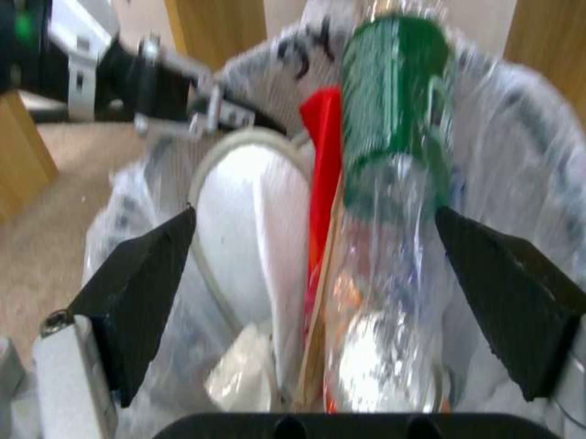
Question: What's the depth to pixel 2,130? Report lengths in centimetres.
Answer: 76.9

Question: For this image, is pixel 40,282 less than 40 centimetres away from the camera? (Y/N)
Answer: N

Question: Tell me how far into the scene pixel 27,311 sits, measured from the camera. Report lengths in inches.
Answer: 23.1

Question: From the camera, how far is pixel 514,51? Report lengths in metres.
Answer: 0.631

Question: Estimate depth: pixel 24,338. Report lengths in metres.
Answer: 0.544

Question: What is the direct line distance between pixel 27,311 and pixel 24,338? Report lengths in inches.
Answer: 2.4

